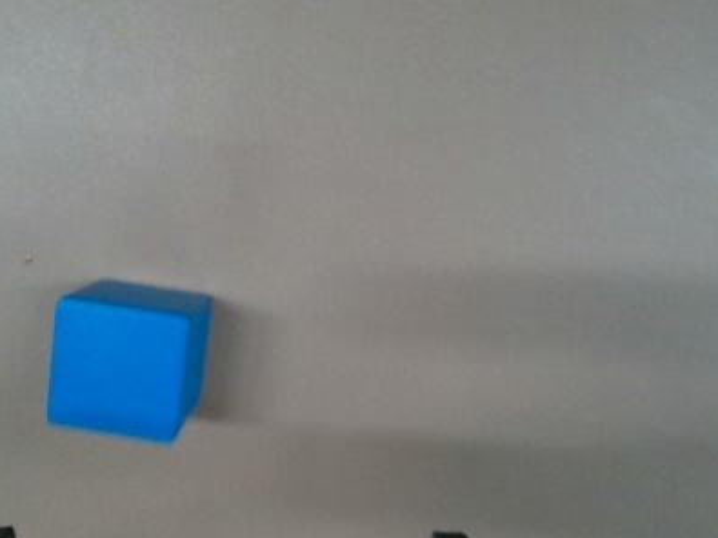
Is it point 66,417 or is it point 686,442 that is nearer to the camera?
point 66,417

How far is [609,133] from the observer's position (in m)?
0.294

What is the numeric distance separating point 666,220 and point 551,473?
11.5 centimetres

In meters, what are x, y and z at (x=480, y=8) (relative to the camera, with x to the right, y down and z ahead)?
(0.047, -0.102, 0.285)

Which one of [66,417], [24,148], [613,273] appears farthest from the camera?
[613,273]

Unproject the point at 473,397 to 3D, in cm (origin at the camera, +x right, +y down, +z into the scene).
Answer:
(4.8, 5.5, 30.4)

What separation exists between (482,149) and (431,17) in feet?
0.183

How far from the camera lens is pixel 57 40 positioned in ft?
0.905

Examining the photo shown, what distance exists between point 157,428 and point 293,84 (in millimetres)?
144

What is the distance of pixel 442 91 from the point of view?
288 mm

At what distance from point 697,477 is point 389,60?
8.59 inches

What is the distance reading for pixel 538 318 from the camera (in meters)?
0.301

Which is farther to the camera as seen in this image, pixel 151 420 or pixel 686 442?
pixel 686 442

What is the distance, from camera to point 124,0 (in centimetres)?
27.6

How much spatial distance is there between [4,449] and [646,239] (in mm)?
289

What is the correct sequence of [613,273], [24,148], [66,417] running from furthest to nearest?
[613,273] > [24,148] > [66,417]

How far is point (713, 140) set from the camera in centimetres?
29.7

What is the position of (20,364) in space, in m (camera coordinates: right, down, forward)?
(-0.148, 0.042, 0.291)

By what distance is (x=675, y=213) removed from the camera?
0.299 metres

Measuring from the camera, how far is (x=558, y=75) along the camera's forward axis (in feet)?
0.951

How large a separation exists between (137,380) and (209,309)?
2.15 inches

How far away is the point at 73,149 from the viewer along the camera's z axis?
0.281 metres

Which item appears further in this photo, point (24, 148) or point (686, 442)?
point (686, 442)
